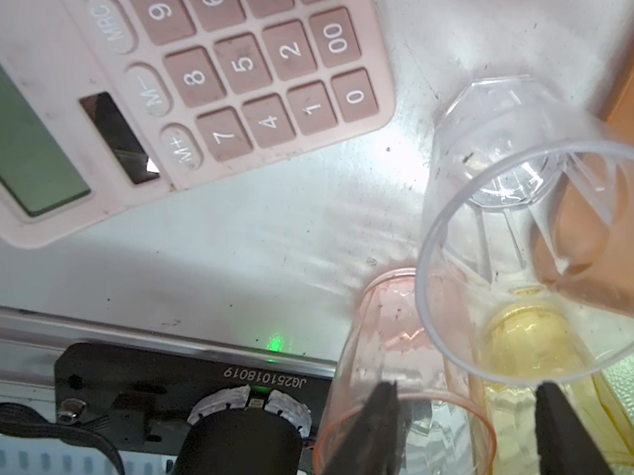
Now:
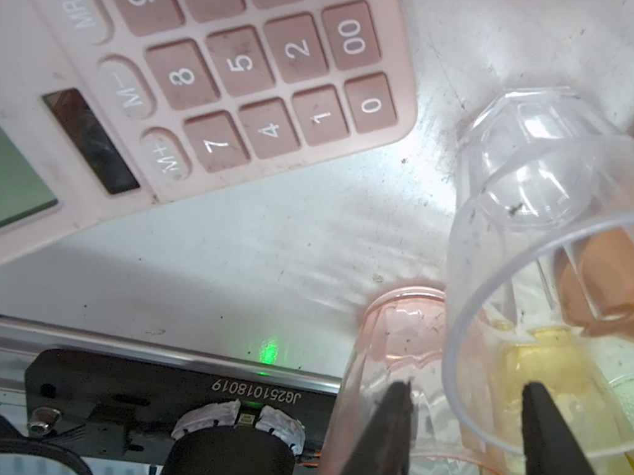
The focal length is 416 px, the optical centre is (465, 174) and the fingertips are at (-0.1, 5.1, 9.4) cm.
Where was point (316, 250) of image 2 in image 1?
[314, 236]
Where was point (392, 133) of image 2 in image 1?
[375, 121]
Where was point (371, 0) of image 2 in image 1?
[350, 7]
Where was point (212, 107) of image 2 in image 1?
[219, 103]
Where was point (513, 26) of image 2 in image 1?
[475, 24]
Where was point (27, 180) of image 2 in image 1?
[66, 172]
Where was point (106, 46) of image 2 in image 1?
[132, 54]
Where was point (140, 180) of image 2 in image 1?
[160, 170]
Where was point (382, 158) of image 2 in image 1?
[369, 147]
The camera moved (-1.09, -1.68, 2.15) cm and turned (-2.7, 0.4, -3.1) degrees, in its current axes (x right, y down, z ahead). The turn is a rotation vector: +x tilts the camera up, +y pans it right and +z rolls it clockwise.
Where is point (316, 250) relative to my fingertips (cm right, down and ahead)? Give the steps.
Same point in image 1: (314, 236)
Lens distortion: small
Without the rotation = (314, 236) rotated by (2.7, -0.4, 3.1) degrees = (309, 208)
Disparity in y = 208 - 250 = -42 px
Pixels from centre = 208 - 174 = 34 px
Depth = (focal length × move down - pixels from centre × move ahead) / disparity = (416 × (-1.68) - 34 × 2.15) / (-42) = (-698.88 - 73.1) / (-42) = -771.98 / (-42) = 18.4 cm
Right of the camera ≈ -6.6 cm
Down from the camera ≈ 3.2 cm
Offset = (right, down, depth) - fingertips = (-6.6, 3.2, 18.4) - (-0.1, 5.1, 9.4) = (-6.5, -1.9, 9.0) cm
Between the fingers? no
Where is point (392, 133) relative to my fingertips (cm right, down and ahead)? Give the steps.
Same point in image 1: (375, 121)
Lens distortion: small
Without the rotation = (375, 121) rotated by (2.7, -0.4, 3.1) degrees = (375, 96)
Disparity in y = 96 - 133 = -37 px
Pixels from centre = 96 - 174 = -78 px
Depth = (focal length × move down - pixels from centre × move ahead) / disparity = (416 × (-1.68) - (-78) × 2.15) / (-37) = (-698.88 - (-167.7)) / (-37) = -531.18 / (-37) = 14.4 cm
Right of the camera = (x - centre x) × depth / focal length = (392 - 465) × 14.4 / 416 = -2.5 cm
Down from the camera = (y - centre y) × depth / focal length = (133 - 174) × 14.4 / 416 = -1.4 cm
Offset = (right, down, depth) - fingertips = (-2.5, -1.4, 14.4) - (-0.1, 5.1, 9.4) = (-2.4, -6.5, 5.0) cm
Between the fingers? no
